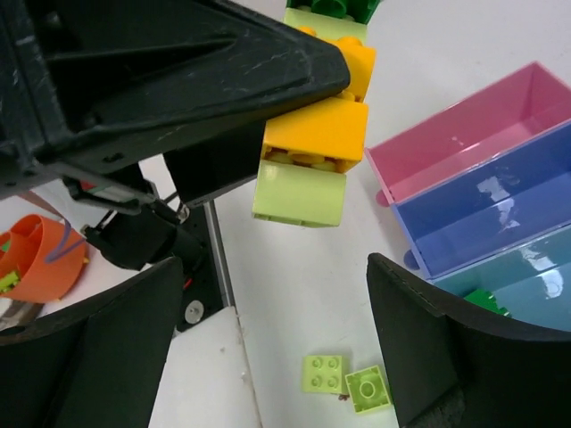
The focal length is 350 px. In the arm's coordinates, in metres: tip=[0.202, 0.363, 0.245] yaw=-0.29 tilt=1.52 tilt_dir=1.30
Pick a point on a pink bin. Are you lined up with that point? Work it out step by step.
Pink bin: at (528, 102)
Where the gripper would land if lowered straight down: (274, 262)
Error right in the picture ~ 0.180 m
Error up in the picture ~ 0.215 m
Picture right, in the arm's axes = (cos(yaw), sin(yaw)) = (cos(-0.29), sin(-0.29)) = (0.958, -0.286)
Picture up, in the arm's axes = (-sin(yaw), cos(yaw)) = (0.286, 0.958)
Move = error right * picture right + error up * picture up = 0.180 * (0.958, -0.286) + 0.215 * (0.286, 0.958) = (0.234, 0.154) m
Goal = tip + move = (0.202, 0.363) + (0.234, 0.154) = (0.436, 0.517) m
Distance to move = sqrt(0.234**2 + 0.154**2) = 0.280 m
Lined up (within 0.02 m)? 0.280 >= 0.02, so no
